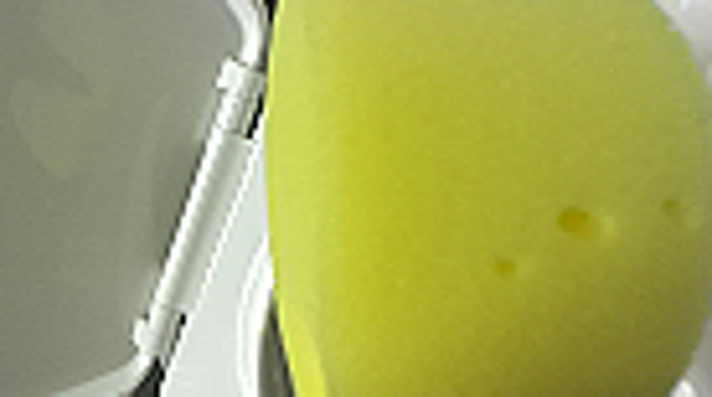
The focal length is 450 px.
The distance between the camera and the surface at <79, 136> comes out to 0.262 m.
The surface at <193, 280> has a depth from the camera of 0.296 m.
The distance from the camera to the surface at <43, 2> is 0.231 m.
